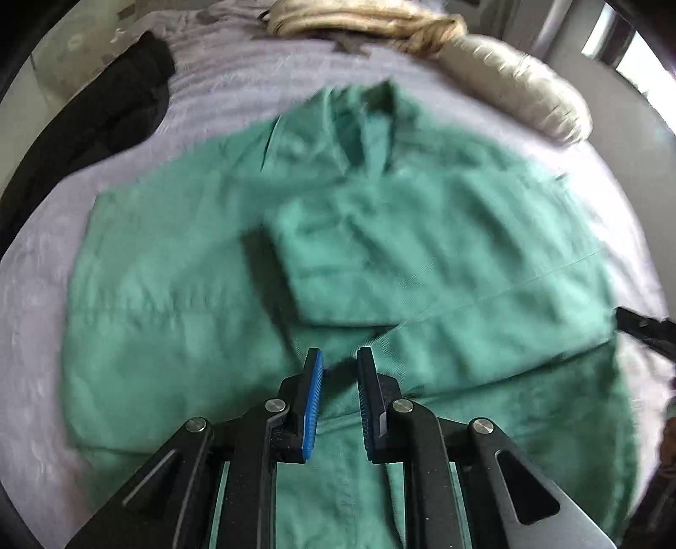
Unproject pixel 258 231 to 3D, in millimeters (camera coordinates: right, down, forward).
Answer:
(-53, -36, 162)

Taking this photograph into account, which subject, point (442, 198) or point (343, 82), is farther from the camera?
point (343, 82)

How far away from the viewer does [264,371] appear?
0.404ft

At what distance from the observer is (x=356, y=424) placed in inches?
4.60

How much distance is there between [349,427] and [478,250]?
13.8 cm

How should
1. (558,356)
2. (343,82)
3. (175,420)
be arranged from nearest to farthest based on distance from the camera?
(175,420), (558,356), (343,82)

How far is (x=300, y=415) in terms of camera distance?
7.1 cm

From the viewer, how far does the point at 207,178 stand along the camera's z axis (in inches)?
7.15

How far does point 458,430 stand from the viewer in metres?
0.07

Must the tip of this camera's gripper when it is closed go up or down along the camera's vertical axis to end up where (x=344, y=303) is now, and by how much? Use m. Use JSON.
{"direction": "up", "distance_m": 0.026}

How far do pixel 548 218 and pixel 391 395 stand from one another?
223 mm

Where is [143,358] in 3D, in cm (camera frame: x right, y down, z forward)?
(-11.8, 4.3, 11.9)

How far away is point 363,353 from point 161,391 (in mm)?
116

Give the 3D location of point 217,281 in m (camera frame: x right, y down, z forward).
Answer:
(-0.072, -0.003, 0.142)

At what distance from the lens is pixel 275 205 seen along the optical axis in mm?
170

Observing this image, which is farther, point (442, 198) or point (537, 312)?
point (442, 198)

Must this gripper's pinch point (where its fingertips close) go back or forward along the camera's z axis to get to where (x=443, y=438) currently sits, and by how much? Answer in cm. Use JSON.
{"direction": "back", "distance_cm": 6.7}

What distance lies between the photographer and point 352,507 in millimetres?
99

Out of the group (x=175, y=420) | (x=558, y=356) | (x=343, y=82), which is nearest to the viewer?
(x=175, y=420)

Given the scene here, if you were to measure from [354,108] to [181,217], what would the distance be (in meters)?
0.18

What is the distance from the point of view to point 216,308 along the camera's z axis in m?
0.14

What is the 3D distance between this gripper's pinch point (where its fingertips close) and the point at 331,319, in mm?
18

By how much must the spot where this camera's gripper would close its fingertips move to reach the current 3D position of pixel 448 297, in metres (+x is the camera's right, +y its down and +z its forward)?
(0.065, -0.028, 0.014)

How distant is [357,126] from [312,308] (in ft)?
0.53

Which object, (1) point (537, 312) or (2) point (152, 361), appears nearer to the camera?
(2) point (152, 361)

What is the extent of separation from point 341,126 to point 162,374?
0.23 m

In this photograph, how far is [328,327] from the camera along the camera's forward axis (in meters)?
0.13
